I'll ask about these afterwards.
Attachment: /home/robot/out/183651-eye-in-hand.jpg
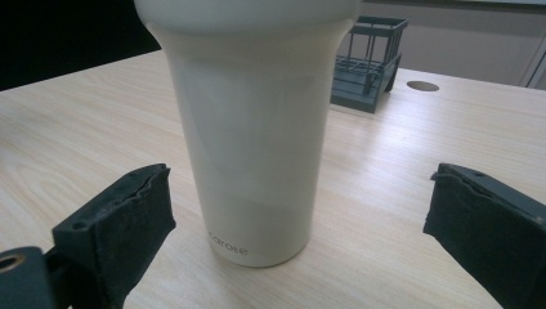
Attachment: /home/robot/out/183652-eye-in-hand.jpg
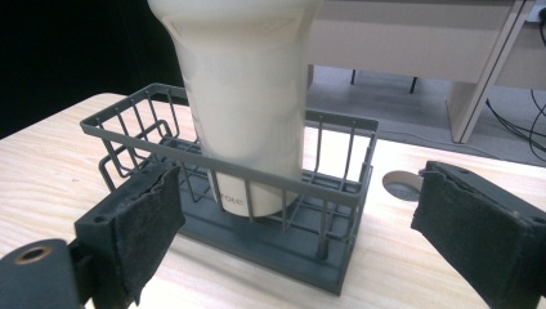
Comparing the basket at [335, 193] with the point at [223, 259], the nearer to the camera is the basket at [335, 193].
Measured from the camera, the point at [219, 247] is 25.2 cm away.
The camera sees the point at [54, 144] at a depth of 39.7 cm.
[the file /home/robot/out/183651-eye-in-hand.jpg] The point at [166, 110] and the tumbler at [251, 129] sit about 29.4 cm from each other.
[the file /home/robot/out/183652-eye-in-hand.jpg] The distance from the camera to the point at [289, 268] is 22.5 cm.
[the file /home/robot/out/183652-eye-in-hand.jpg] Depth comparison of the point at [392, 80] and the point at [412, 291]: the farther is the point at [392, 80].
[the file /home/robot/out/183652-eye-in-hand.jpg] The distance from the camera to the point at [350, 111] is 174.6 cm.
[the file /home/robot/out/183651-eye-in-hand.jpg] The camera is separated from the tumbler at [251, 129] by 12.1 cm.
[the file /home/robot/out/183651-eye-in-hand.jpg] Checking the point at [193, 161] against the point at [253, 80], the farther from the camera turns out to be the point at [193, 161].
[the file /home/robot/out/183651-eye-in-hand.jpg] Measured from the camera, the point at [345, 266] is 18.7 cm away.
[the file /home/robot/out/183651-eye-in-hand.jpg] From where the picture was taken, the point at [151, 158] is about 28.5 cm away.
